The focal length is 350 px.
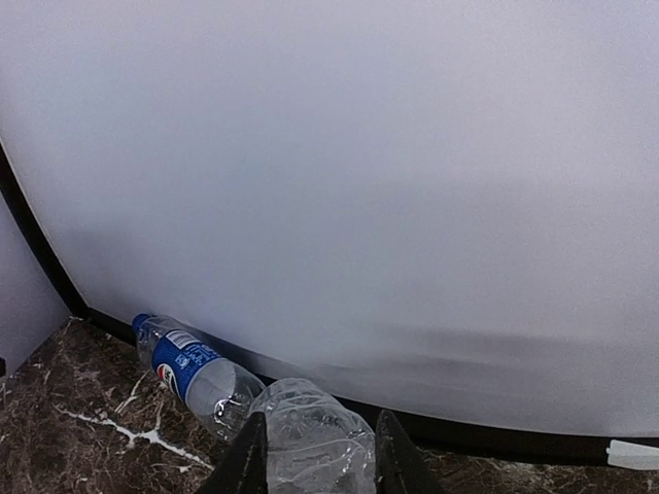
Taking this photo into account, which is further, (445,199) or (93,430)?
(93,430)

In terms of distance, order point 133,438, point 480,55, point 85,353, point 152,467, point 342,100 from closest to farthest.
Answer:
point 480,55
point 342,100
point 152,467
point 133,438
point 85,353

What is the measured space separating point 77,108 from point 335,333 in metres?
0.30

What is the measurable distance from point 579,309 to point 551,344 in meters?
0.03

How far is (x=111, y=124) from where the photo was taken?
0.24 m

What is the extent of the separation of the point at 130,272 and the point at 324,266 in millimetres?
266

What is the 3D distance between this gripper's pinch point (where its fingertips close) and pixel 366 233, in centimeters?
12.3

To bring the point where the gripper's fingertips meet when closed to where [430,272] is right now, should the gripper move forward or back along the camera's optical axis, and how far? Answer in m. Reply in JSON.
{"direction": "forward", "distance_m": 0.099}

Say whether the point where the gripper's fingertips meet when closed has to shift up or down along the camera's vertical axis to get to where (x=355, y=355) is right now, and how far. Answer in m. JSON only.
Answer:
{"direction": "down", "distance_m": 0.032}

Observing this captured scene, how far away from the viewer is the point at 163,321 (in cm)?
36.8

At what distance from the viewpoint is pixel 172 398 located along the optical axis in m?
0.33

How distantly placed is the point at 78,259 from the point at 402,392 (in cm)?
47.8

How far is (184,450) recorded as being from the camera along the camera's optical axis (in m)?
0.27

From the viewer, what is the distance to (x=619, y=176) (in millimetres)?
116

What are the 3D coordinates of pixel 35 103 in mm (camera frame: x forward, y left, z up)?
(284, 319, 162)

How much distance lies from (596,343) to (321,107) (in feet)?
0.69

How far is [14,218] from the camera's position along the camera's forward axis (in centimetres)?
45.1

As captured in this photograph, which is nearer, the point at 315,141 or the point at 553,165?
the point at 553,165

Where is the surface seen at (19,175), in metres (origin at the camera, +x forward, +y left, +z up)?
(0.418, 0.485, 0.117)

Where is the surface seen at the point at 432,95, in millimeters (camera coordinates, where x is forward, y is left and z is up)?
(139, -49, 67)

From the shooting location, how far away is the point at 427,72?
0.13 metres

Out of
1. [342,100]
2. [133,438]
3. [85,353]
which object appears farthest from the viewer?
[85,353]

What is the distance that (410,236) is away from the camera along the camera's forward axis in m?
0.19

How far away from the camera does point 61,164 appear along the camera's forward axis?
0.32 metres

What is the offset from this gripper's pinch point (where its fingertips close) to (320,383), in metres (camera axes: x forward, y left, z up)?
(0.219, -0.001, -0.074)

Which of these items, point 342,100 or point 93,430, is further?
point 93,430

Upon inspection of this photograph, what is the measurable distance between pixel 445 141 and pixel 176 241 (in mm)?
232
